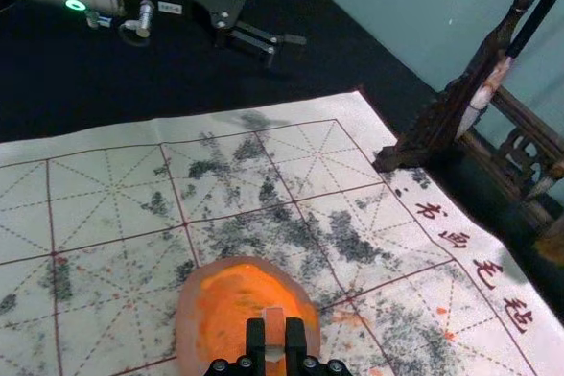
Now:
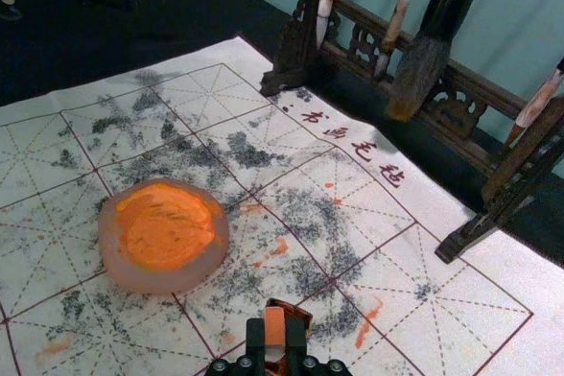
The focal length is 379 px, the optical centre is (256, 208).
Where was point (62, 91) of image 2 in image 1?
[166, 120]
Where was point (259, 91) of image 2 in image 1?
[372, 164]
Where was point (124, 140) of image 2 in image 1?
[219, 193]
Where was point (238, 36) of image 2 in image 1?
[357, 91]
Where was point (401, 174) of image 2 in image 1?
[529, 315]
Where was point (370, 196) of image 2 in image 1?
[489, 337]
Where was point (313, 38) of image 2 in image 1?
[452, 125]
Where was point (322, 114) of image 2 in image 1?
[440, 209]
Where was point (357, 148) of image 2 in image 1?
[479, 267]
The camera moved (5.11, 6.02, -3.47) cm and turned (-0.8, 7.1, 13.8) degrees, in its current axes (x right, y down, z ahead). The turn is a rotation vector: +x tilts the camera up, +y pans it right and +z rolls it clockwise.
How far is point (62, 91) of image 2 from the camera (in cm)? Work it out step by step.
Match in image 1: (166, 120)
Lens distortion: small
Without the rotation = (166, 120) rotated by (0.8, -7.1, -13.8) degrees = (94, 142)
Disparity in y = 142 - 91 = 51 px
Pixels from centre = 142 - 208 = -66 px
Depth = (focal length * move down - pixels from centre * move ahead) / disparity = (379 * 6.02 - (-66) * (-3.47)) / 51 = (2281.58 - 229.02) / 51 = 2052.56 / 51 = 40.2 cm
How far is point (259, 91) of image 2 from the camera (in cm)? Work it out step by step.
Match in image 1: (372, 164)
Lens distortion: small
Without the rotation = (372, 164) rotated by (0.8, -7.1, -13.8) degrees = (309, 140)
Disparity in x = 309 - 259 = 50 px
Pixels from centre = 309 - 256 = 53 px
Depth = (focal length * move right - pixels from centre * move ahead) / disparity = (379 * 5.11 - 53 * (-3.47)) / 50 = (1936.69 - (-183.91)) / 50 = 2120.6 / 50 = 42.4 cm
